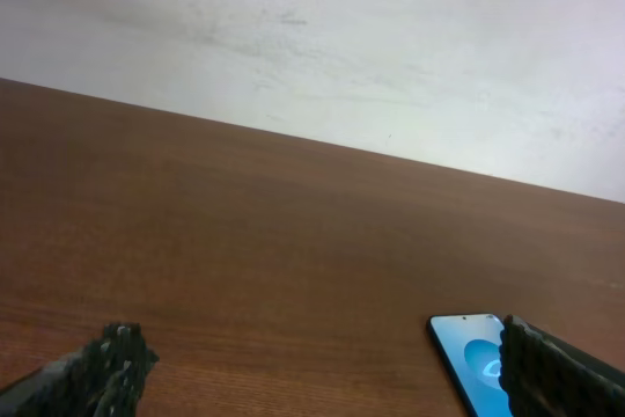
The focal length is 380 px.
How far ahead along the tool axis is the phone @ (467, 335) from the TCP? 172 millimeters.
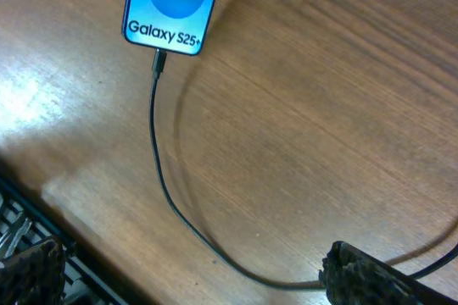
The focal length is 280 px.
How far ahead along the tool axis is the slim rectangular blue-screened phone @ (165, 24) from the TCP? 172 millimeters.
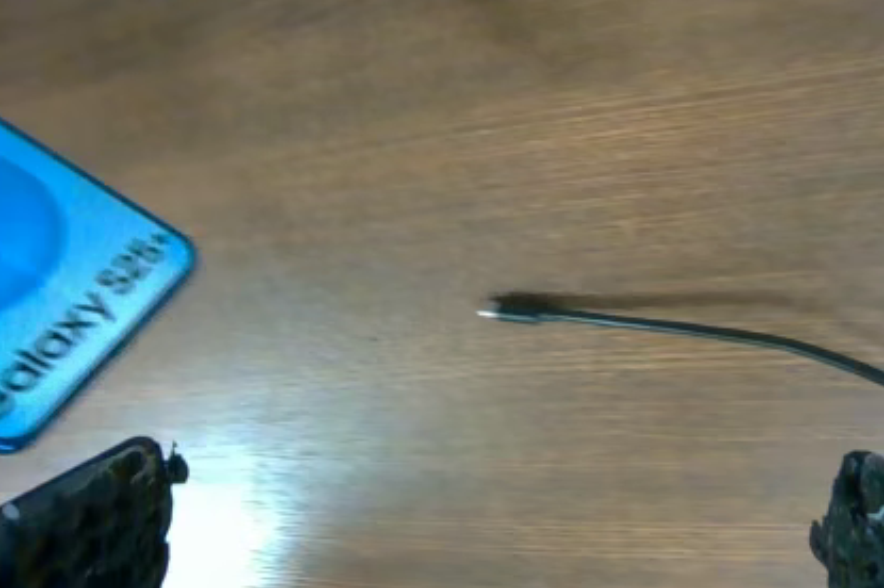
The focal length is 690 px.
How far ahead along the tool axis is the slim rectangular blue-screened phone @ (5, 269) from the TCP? 88 millimeters.
